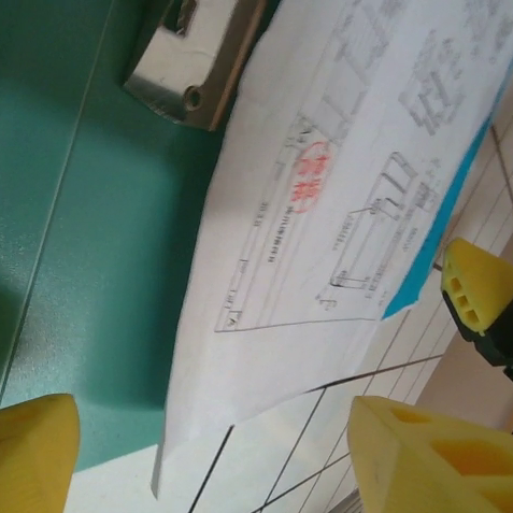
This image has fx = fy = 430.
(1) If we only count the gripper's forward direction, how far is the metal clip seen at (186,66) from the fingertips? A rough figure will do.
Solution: 4 cm
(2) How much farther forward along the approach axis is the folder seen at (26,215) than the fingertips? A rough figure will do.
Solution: 1 cm
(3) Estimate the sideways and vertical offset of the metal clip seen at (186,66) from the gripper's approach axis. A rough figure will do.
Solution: Left: 1 cm, then up: 7 cm
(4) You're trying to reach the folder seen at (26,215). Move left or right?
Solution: Left
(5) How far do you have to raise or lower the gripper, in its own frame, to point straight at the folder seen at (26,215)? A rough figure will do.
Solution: Up: 4 cm
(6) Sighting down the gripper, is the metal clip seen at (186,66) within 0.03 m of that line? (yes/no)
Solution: No
